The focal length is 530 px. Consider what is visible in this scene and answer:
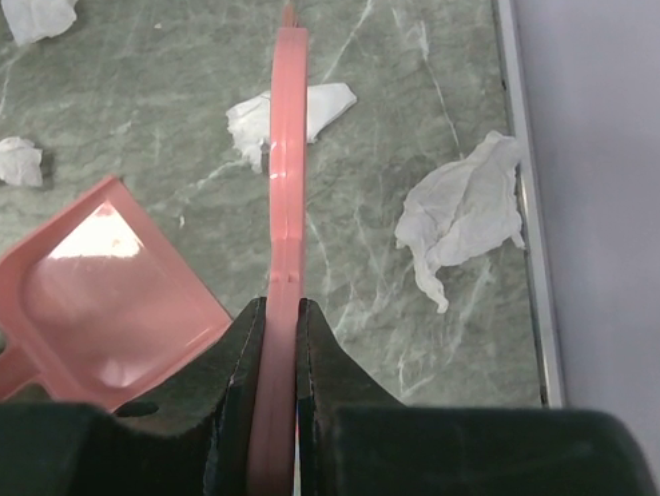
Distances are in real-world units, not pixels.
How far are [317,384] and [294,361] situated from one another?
0.073 feet

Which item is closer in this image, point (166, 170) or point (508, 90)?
point (166, 170)

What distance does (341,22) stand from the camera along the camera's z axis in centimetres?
41.2

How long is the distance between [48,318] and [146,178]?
4.98 inches

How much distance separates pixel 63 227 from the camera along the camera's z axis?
0.379 meters

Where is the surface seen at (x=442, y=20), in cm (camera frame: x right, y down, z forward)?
(9.0, -18.1, 42.0)

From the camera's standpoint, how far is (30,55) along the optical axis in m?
0.387

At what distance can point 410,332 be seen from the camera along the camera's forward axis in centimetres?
40.5

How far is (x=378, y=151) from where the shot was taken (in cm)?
41.0

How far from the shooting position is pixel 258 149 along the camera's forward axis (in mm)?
387

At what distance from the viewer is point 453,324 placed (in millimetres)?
408

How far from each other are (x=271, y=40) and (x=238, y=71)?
0.118 ft

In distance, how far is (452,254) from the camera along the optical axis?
0.393 meters

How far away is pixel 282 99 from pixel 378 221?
0.895 ft

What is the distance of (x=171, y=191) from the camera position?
1.287 ft

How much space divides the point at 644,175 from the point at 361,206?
18.7cm

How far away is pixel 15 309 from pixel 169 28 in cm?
24.0

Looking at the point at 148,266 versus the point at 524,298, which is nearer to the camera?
the point at 148,266

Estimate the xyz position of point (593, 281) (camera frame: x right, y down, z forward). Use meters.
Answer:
(0.196, 0.025, 0.399)

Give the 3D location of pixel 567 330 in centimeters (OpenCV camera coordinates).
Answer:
(19.0, 6.6, 42.9)
